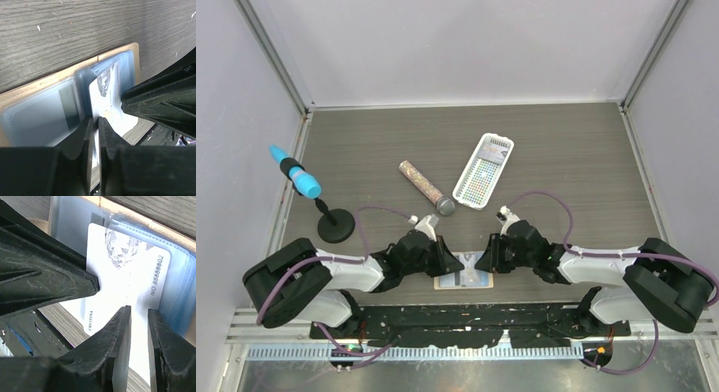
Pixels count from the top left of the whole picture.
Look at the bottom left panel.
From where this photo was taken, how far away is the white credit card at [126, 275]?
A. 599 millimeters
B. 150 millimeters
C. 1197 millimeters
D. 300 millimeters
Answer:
B. 150 millimeters
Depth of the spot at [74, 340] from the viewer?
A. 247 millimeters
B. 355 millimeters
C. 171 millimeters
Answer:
A. 247 millimeters
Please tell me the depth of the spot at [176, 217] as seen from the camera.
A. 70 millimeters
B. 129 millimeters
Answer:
B. 129 millimeters
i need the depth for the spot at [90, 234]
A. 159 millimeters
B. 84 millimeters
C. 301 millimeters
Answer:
A. 159 millimeters
